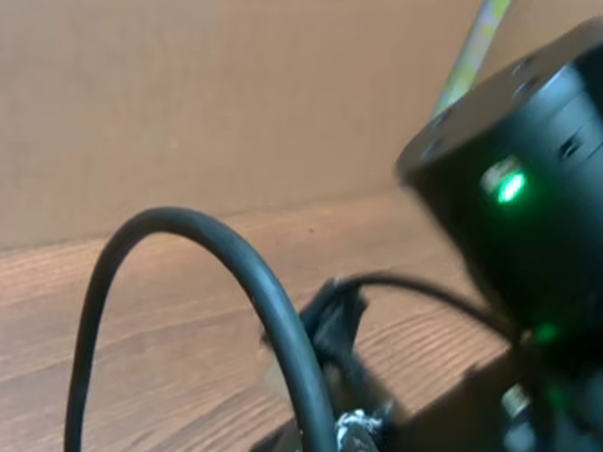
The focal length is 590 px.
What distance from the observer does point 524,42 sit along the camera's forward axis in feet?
3.007

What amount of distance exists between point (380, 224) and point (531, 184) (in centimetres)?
75.3

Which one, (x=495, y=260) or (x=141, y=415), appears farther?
(x=141, y=415)

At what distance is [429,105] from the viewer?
3.134ft

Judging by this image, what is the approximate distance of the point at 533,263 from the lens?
0.141m

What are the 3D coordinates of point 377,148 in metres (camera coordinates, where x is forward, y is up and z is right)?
(0.926, 0.122, 0.121)

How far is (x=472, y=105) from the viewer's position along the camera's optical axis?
0.520 ft

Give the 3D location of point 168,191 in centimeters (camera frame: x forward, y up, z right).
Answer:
(69.2, 3.9, -15.3)

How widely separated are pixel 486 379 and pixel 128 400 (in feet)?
1.262

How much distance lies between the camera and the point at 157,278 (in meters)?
0.626

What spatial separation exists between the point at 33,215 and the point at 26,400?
0.678 ft

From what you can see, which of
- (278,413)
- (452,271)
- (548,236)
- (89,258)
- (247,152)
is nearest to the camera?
(548,236)

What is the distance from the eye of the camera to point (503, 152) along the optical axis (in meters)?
0.134

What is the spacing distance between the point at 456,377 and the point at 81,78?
19.05 inches

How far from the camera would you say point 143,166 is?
650 millimetres

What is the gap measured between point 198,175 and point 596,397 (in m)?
0.604

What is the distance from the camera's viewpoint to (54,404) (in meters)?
0.461

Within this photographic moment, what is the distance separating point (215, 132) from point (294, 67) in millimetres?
126

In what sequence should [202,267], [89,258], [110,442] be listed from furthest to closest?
[202,267], [89,258], [110,442]

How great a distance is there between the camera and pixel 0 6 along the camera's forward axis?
18.79 inches

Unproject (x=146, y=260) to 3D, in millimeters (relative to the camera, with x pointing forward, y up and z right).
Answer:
(647, -38, -167)

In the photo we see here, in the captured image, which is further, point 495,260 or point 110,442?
point 110,442

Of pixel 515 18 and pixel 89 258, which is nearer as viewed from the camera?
pixel 89 258
